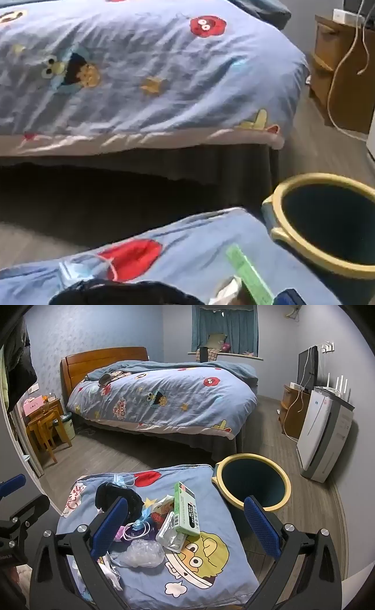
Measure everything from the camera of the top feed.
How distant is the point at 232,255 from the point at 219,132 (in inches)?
11.13

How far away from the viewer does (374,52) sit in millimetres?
1422

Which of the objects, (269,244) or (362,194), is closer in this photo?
(269,244)

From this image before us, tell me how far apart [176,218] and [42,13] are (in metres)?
0.654

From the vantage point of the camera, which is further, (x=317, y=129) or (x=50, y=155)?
(x=317, y=129)

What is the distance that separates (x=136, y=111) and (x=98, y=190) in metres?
0.377

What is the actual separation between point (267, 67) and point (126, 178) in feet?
1.971

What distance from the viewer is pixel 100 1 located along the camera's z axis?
2.825 ft

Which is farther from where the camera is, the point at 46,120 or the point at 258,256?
the point at 46,120

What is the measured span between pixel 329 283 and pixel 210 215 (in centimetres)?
21.6

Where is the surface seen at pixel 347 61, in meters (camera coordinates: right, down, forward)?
(0.740, -0.425, 1.482)

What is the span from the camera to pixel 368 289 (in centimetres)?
47.0

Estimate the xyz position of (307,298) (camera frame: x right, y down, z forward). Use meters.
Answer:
(0.162, 0.182, 0.418)

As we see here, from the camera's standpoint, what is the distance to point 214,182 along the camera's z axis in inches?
32.03

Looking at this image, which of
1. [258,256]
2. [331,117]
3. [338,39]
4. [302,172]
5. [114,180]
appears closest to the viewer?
[258,256]

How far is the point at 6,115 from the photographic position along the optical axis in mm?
790

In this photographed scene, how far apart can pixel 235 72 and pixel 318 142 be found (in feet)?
3.108

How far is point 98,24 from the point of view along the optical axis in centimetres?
76.0

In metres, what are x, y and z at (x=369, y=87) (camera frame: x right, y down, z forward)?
(0.859, -0.325, 1.498)

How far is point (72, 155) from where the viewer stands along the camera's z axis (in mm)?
762

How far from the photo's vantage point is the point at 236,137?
2.071 feet

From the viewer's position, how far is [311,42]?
3076 mm

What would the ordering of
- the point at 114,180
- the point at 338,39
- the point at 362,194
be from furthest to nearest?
1. the point at 338,39
2. the point at 114,180
3. the point at 362,194
